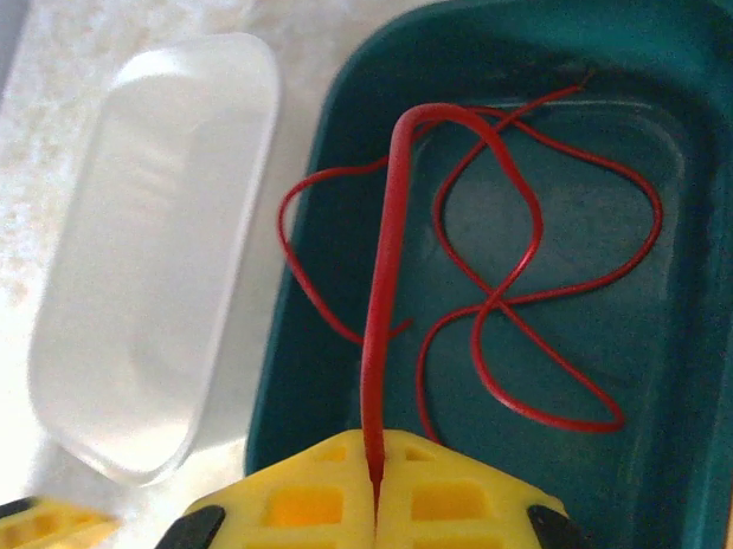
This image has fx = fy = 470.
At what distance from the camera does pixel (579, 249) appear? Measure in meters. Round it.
Somewhere near 0.21 meters.
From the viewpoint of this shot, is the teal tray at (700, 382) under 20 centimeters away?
yes
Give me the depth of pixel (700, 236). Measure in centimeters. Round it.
18 centimeters from the camera.
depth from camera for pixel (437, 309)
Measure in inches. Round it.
About 9 inches.
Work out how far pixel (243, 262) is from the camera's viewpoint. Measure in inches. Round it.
I'd say 9 inches.
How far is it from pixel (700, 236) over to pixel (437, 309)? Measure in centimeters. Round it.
It's about 11 centimeters.
